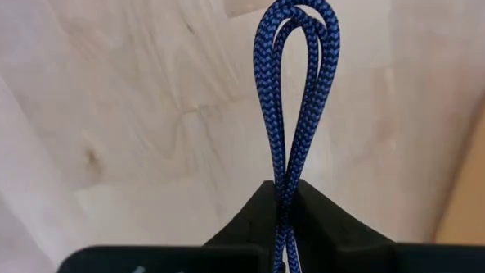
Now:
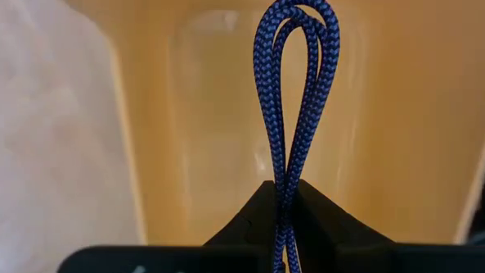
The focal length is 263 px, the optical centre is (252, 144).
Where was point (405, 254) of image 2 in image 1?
on the gripper
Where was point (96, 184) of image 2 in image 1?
[382, 202]
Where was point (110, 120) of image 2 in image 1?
[412, 155]
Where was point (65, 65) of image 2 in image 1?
[398, 115]
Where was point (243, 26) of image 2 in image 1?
out of view
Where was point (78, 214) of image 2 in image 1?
hidden
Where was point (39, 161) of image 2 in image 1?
[350, 183]
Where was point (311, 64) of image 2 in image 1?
on the gripper
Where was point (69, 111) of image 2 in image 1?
[387, 148]
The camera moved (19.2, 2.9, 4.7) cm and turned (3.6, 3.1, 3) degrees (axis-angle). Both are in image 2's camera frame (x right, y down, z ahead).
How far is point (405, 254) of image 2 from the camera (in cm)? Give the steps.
Same point in image 1: it moves with the camera, so can't triangulate
Depth by eye ≈ 3.4 cm
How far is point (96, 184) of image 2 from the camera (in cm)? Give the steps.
Same point in image 1: (382, 202)
Lens distortion: small
With the camera's turn undone = (382, 202) rotated by (-3.6, -3.1, -3) degrees = (370, 211)
Parallax in x = 370 - 96 = 274 px
Pixels from centre = 370 - 252 = 118 px
Depth = (focal length · move right - pixels from centre · move ahead) / parallax = (263 · 19.2 - 118 · 4.7) / 274 = (5049.6 - 554.6) / 274 = 4495 / 274 = 16.4 cm
